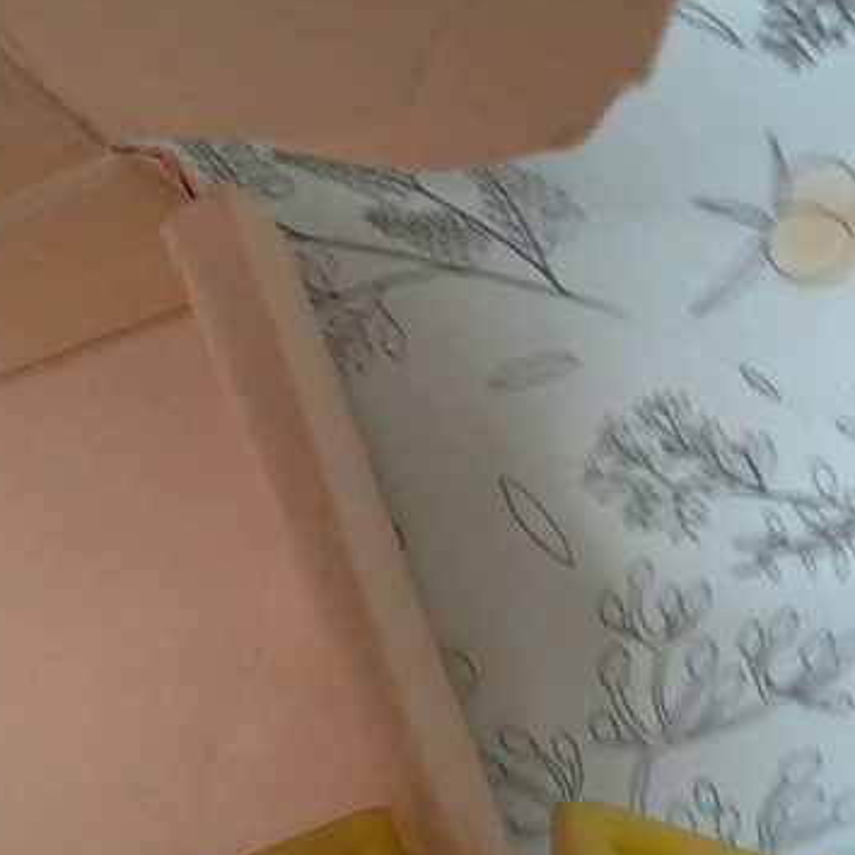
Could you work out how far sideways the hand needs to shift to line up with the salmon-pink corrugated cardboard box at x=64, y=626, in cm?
left: 5.3 cm
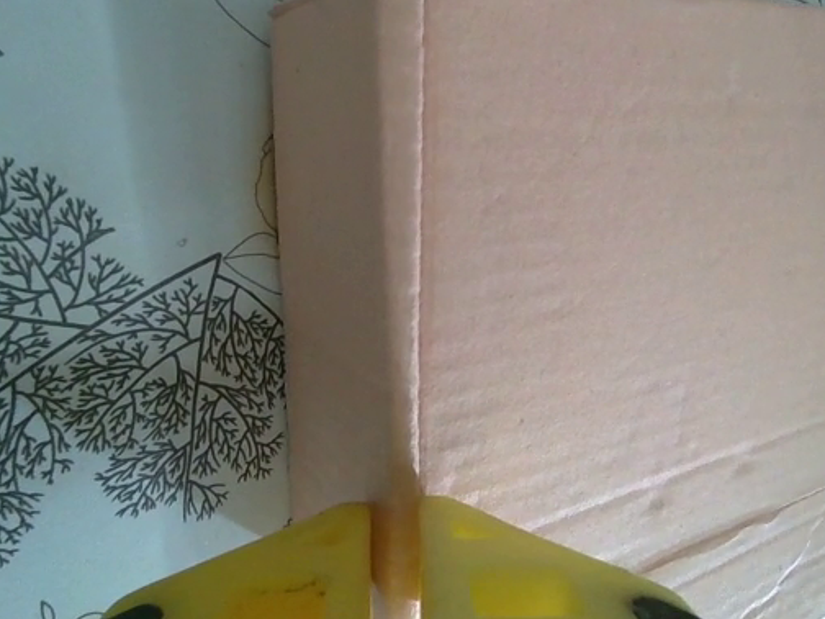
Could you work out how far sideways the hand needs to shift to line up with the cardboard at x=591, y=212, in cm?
right: 3.2 cm
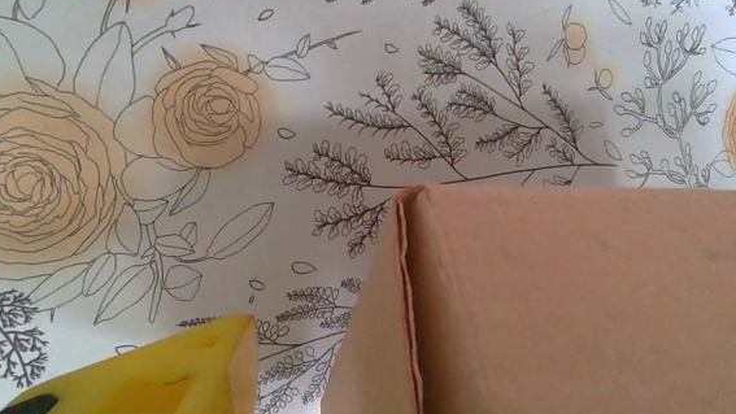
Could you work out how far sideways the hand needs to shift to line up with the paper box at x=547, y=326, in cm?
right: 2.5 cm
